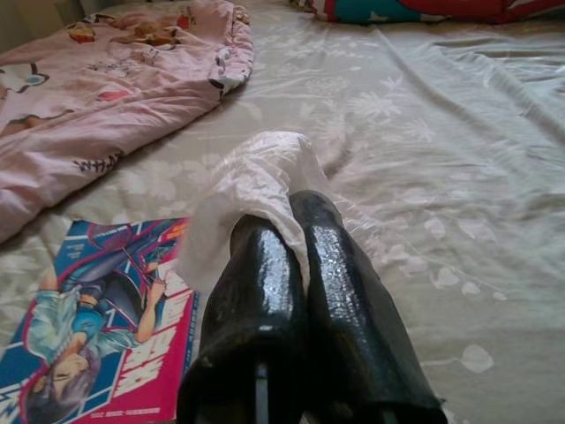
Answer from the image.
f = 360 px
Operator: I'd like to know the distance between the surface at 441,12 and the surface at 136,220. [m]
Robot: approximately 0.89 m
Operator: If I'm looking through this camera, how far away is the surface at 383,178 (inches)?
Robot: approximately 18 in
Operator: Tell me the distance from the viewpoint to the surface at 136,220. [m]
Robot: approximately 0.42 m
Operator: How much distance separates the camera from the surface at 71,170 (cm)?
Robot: approximately 45 cm
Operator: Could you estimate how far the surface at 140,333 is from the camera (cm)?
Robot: approximately 30 cm
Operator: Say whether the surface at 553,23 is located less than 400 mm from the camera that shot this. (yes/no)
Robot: no
